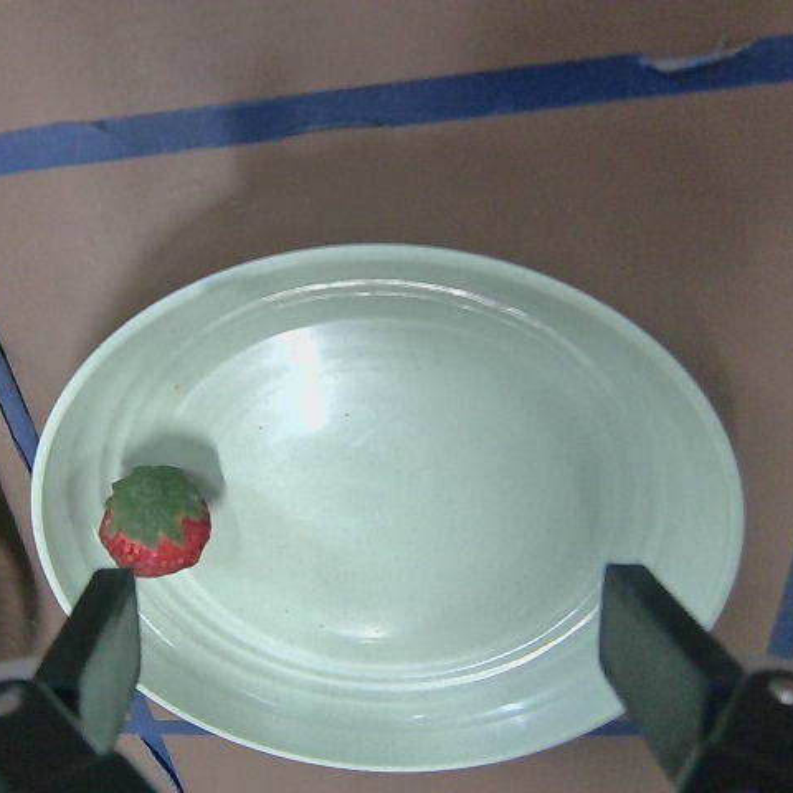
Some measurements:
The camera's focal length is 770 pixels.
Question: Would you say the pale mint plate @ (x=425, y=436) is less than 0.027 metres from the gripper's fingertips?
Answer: No.

